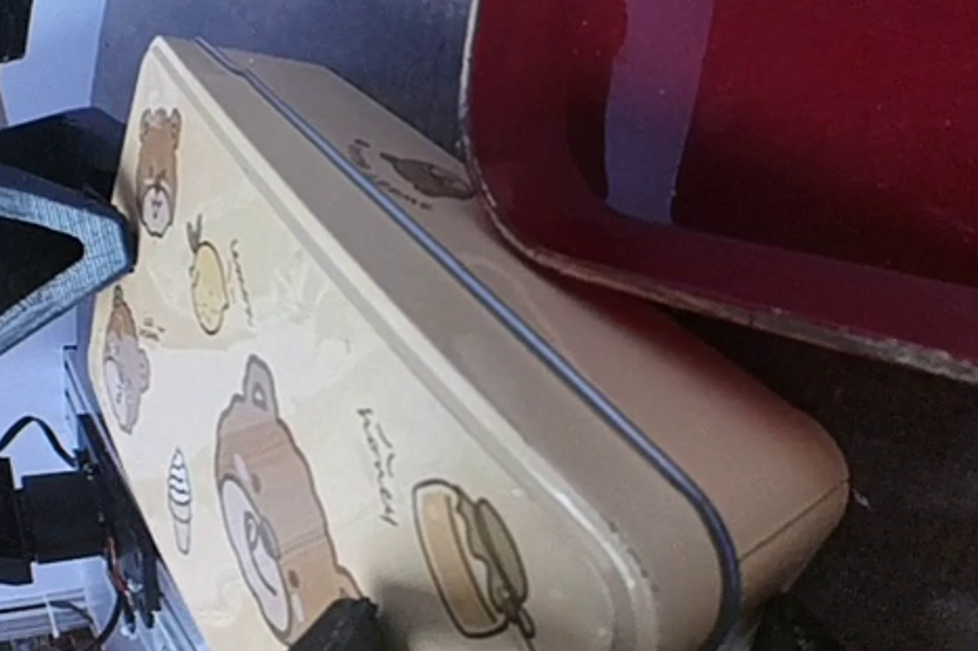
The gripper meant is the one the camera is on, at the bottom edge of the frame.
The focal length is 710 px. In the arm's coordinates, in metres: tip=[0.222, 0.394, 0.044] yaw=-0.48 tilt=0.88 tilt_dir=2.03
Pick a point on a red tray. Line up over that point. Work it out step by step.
Red tray: pixel (903, 124)
Where the gripper would land: (564, 635)
Offset right in the picture ≈ 0.040 m
Offset up in the picture ≈ 0.071 m
Picture right, in the arm's axes = (cos(yaw), sin(yaw)) = (cos(-0.48), sin(-0.48)) = (0.887, -0.462)
Picture up, in the arm's axes = (-sin(yaw), cos(yaw)) = (0.462, 0.887)
Move = offset right * picture right + offset up * picture up = 0.040 * (0.887, -0.462) + 0.071 * (0.462, 0.887) = (0.068, 0.044) m
Goal = tip + move = (0.222, 0.394) + (0.068, 0.044) = (0.290, 0.438) m
Length of the move = sqrt(0.068^2 + 0.044^2) = 0.081 m
Lined up already (within 0.02 m)? 0.081 >= 0.02, so no
